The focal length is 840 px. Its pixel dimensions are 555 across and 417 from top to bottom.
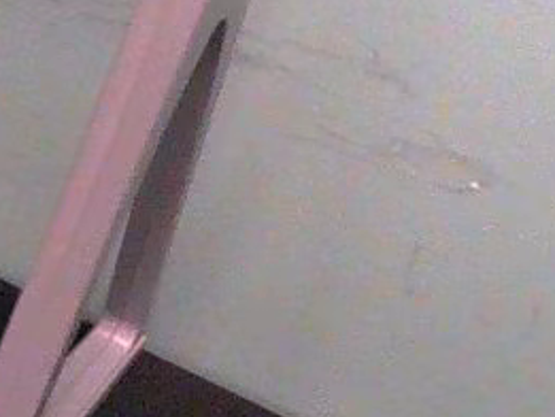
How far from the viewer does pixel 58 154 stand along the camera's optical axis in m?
0.428

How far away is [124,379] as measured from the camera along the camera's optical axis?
40.7cm

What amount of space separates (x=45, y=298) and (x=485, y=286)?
22.0 centimetres

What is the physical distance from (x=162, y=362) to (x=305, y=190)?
0.390 ft

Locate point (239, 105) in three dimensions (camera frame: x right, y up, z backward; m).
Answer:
(-0.019, 0.048, -0.402)

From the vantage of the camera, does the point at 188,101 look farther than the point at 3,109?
No

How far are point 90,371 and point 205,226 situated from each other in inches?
3.66

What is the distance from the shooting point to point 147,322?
405 mm

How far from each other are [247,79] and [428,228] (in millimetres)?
109

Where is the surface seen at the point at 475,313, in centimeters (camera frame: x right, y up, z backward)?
(9.3, -5.1, -41.0)

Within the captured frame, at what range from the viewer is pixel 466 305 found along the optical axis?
1.345 feet

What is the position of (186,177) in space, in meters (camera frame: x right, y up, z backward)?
(-0.039, 0.013, -0.355)

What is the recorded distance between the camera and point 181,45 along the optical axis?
10.22 inches

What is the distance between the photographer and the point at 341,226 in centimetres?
41.0

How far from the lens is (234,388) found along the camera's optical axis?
0.444 meters

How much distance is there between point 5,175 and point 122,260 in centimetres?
9.6

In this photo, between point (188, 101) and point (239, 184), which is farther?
point (239, 184)

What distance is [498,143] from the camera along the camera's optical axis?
38.7 cm

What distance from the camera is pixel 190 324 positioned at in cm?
43.8

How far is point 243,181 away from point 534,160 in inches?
5.19
